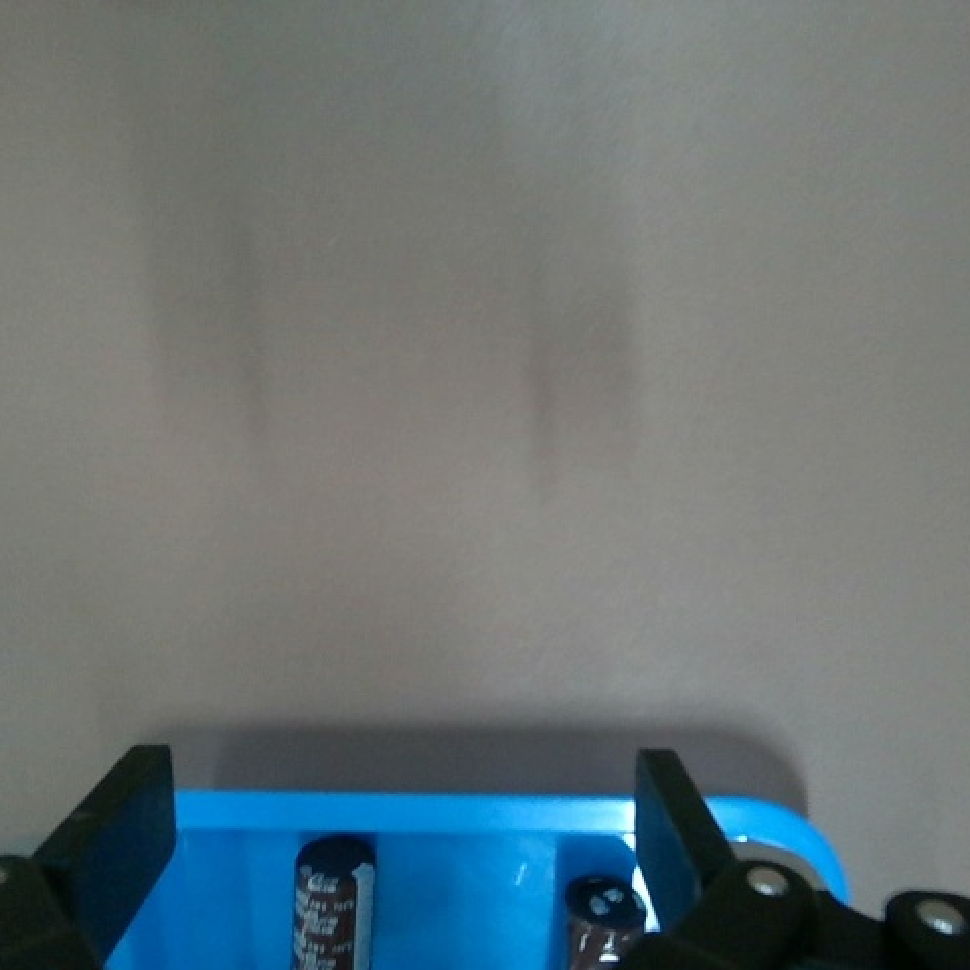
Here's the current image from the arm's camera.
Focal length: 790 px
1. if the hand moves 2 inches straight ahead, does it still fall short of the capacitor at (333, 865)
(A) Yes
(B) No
(A) Yes
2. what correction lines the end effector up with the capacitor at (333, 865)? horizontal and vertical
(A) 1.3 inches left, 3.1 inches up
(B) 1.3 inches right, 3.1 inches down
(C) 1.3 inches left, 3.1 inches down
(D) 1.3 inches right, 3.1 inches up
(C) 1.3 inches left, 3.1 inches down
